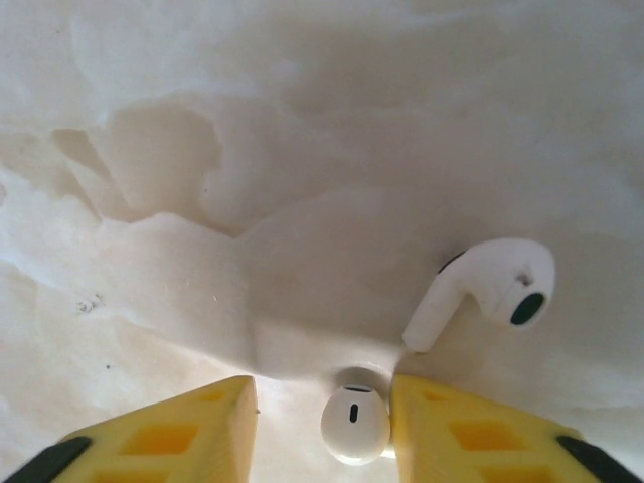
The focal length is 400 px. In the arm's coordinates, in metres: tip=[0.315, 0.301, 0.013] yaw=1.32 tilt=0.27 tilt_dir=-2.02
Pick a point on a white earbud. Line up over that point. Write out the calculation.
White earbud: at (506, 272)
Spot straight below the gripper: (324, 395)
Offset right in the picture: about 0.032 m
Offset up in the picture: about 0.040 m
Picture right, in the arm's axes = (cos(yaw), sin(yaw)) = (cos(1.32), sin(1.32)) = (0.248, 0.969)
Picture up, in the arm's axes = (-sin(yaw), cos(yaw)) = (-0.969, 0.248)
Move = offset right * picture right + offset up * picture up = 0.032 * (0.248, 0.969) + 0.040 * (-0.969, 0.248) = (-0.031, 0.041) m
Target = tip + move = (0.315, 0.301) + (-0.031, 0.041) = (0.284, 0.342) m
Distance to move = sqrt((-0.031)^2 + 0.041^2) = 0.051 m
Lined up before the move (within 0.02 m)? 0.051 >= 0.02, so no
